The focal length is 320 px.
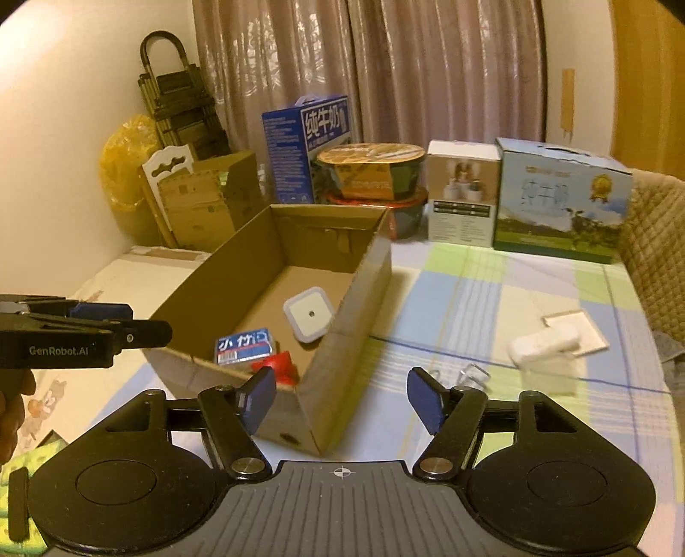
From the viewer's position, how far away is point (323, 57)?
128.1 centimetres

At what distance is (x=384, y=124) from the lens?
1.37 meters

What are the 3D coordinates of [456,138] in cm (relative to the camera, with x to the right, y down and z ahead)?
(53.6, -73.6, 130.0)

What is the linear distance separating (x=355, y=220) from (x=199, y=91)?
6.050 ft

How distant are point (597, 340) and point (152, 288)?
4.594 feet

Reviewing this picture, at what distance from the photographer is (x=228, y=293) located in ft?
1.52

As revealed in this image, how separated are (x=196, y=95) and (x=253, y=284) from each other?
178.2cm

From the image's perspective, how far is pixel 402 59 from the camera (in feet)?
3.80

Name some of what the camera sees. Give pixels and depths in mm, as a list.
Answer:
- white plastic case [541, 347]: 357 mm
- checked tablecloth [471, 300]: 476 mm
- flat framed tile [575, 330]: 357 mm

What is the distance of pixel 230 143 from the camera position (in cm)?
182.0

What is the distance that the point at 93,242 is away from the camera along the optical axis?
1267 mm

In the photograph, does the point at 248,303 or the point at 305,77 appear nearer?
the point at 248,303

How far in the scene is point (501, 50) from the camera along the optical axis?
0.95 metres

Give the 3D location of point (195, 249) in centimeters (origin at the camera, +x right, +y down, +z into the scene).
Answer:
(-67.6, -21.6, 136.8)

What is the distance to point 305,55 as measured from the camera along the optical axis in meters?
1.29

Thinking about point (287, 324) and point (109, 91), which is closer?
point (287, 324)

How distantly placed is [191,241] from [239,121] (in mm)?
895

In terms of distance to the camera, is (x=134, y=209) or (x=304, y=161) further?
(x=134, y=209)
